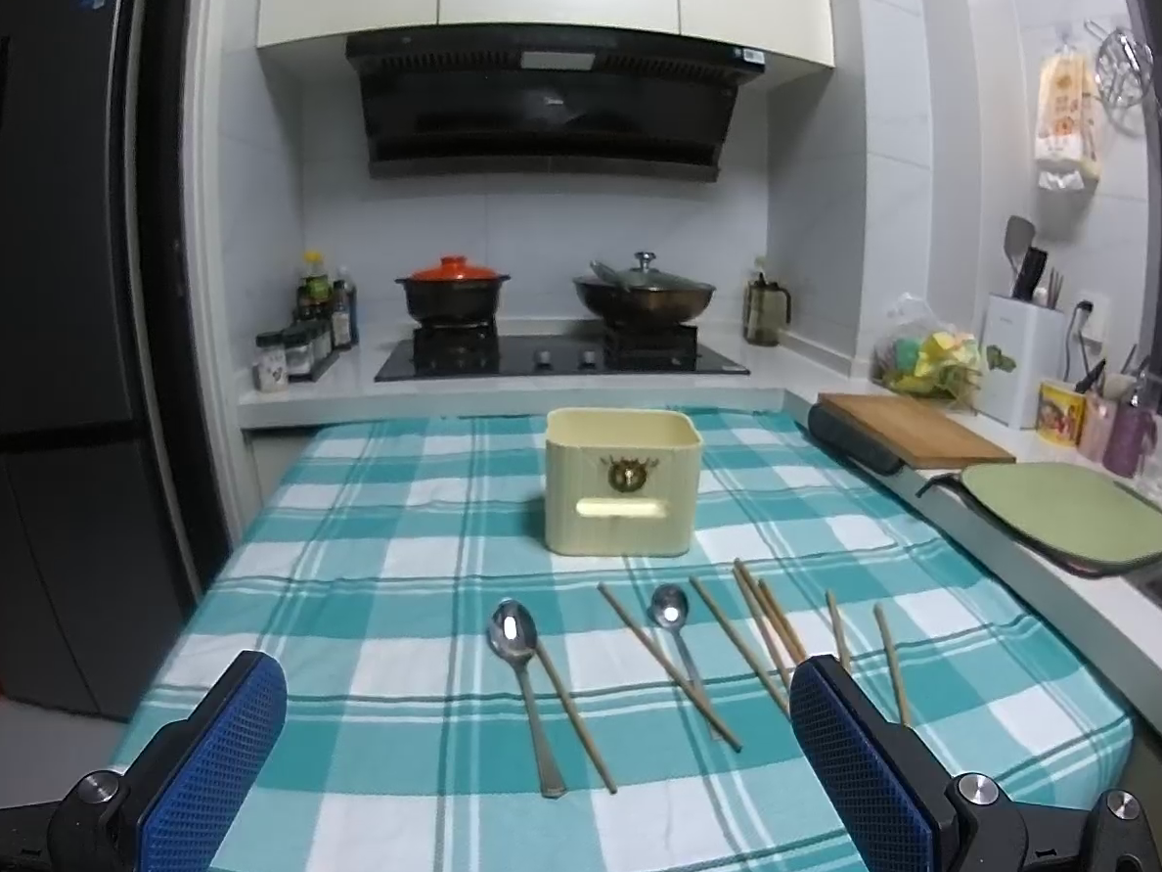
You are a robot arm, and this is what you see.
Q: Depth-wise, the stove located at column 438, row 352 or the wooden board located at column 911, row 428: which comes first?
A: wooden board
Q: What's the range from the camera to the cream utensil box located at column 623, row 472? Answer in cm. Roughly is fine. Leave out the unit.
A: 59
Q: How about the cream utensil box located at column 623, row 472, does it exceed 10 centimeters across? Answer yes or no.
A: yes
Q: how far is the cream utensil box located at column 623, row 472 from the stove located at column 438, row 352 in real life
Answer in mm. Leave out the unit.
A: 735
